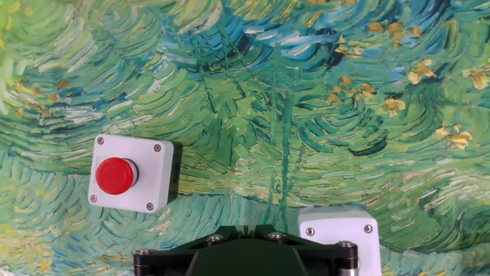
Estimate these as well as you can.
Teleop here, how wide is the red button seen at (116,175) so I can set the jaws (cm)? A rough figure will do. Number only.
4
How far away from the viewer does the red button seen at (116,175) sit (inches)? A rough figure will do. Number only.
13
